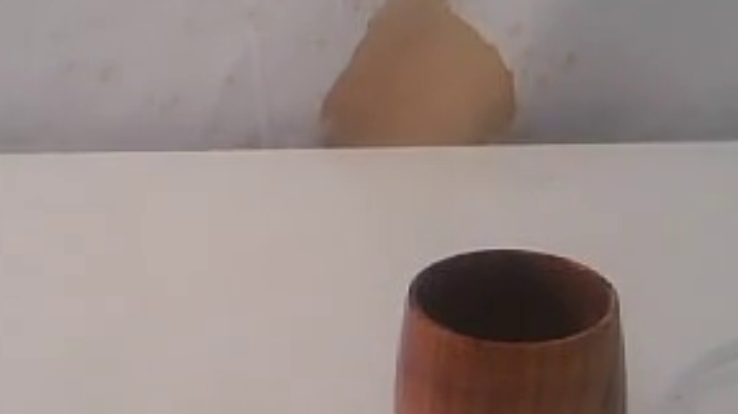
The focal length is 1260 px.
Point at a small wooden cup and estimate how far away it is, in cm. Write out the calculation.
Position in the image: (513, 348)
Edges: (397, 392), (626, 392)
Size in the image = 626 − 397 = 229 px
Real size ≈ 7.0 cm
Distance = focal length × real size / size in the image = 1260 × 7.0 / 229 = 38.5 cm
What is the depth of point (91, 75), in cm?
71.7
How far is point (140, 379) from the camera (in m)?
0.506
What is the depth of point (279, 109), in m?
0.715
